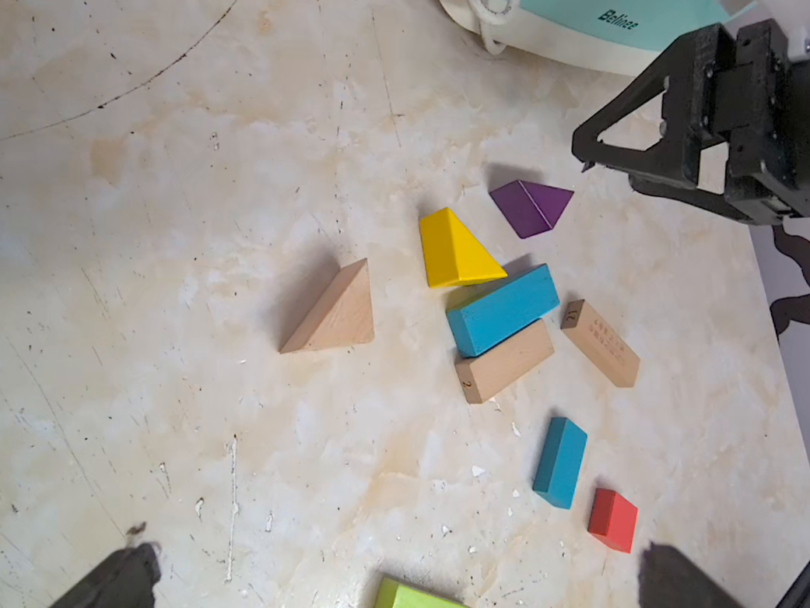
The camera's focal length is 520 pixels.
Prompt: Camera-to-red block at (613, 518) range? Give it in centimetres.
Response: 36.3

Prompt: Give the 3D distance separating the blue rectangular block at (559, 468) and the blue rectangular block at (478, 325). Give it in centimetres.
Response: 10.9

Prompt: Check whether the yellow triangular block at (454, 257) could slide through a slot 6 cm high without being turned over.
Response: yep

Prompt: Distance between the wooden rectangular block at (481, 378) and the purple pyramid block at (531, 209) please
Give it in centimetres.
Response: 11.4

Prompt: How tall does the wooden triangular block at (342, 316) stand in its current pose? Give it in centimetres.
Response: 2.8

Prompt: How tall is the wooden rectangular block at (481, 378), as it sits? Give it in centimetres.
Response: 1.5

